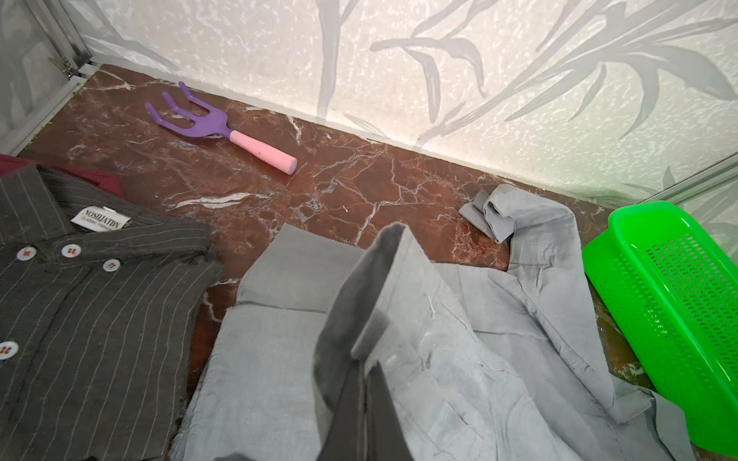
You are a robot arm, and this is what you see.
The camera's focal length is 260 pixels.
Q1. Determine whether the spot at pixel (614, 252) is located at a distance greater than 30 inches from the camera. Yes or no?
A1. No

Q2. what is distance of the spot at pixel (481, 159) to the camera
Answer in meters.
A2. About 0.568 meters from the camera.

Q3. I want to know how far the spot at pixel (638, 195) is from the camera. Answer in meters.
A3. Its depth is about 0.638 meters.

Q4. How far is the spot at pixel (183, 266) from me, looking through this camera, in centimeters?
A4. Approximately 25.3 centimeters.

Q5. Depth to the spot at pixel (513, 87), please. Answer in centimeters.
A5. The depth is 43.8 centimeters.

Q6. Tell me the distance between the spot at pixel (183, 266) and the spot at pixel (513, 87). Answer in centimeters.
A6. About 53.3 centimeters apart.

